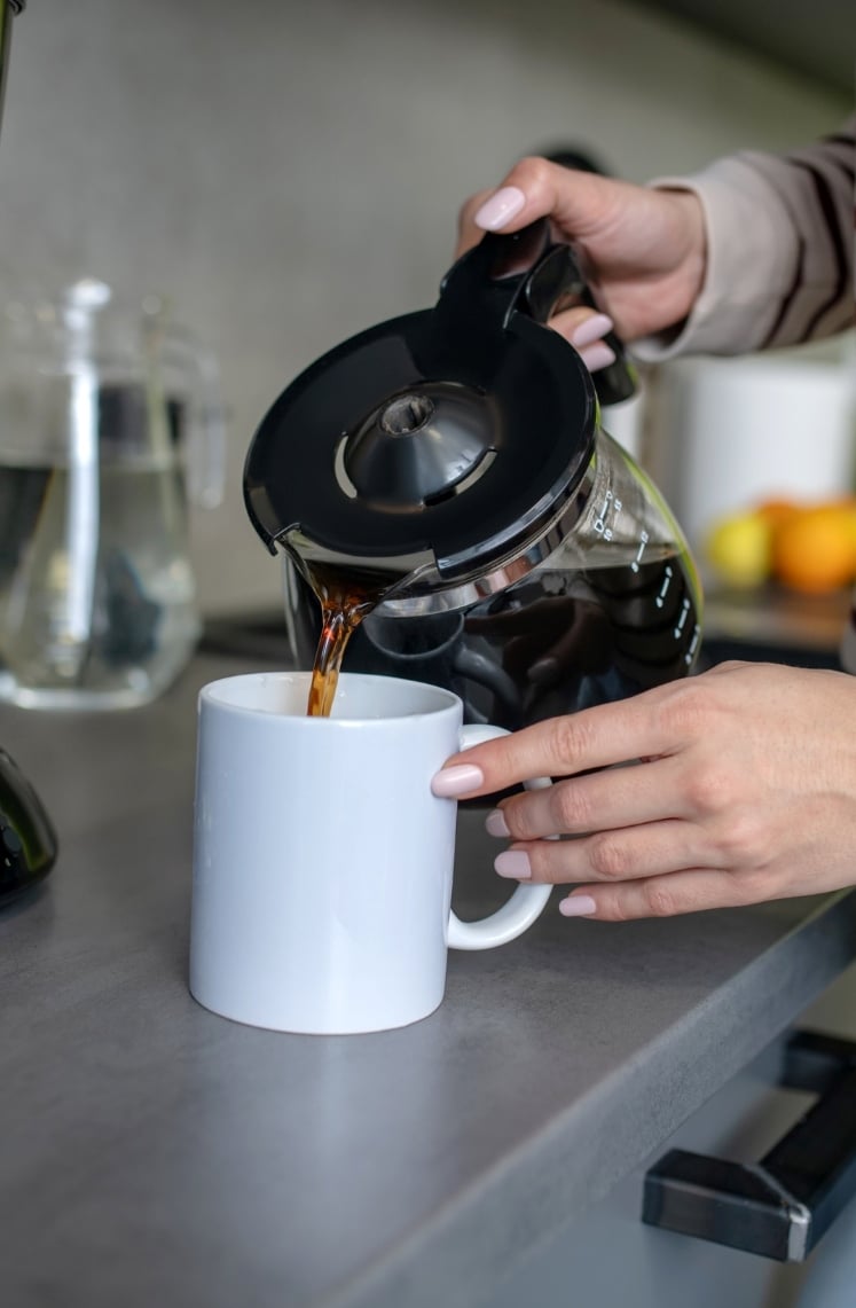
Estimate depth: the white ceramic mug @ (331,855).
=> 63.3 centimeters.
